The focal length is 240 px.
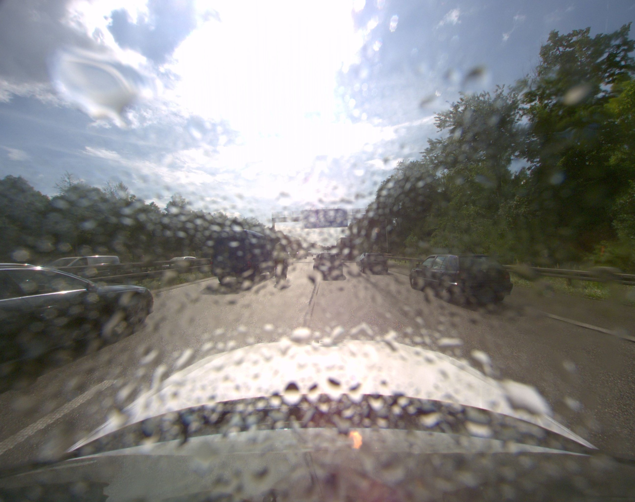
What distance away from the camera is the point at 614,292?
23.4 feet

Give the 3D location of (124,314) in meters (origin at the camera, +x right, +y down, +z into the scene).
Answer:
(-3.76, 1.22, 4.52)

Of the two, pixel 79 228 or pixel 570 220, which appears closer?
pixel 570 220

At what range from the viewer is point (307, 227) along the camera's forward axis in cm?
4170

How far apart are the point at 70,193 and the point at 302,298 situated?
207ft

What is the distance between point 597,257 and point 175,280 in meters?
19.3

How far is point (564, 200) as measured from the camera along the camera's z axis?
577 inches

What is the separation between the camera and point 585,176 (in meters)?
12.9

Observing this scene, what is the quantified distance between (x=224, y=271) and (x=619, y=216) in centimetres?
1823

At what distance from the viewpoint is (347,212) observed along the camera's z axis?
41.5 m

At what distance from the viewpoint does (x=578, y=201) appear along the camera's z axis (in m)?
13.9

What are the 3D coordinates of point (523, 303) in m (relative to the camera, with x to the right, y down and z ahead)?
(5.53, 1.46, 6.51)

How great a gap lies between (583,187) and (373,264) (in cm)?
1163

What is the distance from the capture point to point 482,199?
2375 centimetres

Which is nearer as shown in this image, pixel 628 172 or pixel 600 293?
pixel 600 293

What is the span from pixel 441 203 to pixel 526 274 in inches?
1445

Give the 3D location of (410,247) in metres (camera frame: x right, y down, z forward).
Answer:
(14.02, -0.38, 37.76)

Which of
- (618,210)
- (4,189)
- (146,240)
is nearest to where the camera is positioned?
(618,210)

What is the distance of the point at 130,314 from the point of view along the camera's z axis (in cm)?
461

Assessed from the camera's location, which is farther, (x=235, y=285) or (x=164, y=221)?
(x=164, y=221)

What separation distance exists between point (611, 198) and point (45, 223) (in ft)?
292

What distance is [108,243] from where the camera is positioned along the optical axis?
6448 centimetres

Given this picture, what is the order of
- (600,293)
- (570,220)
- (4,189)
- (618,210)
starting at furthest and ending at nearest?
(4,189), (570,220), (618,210), (600,293)
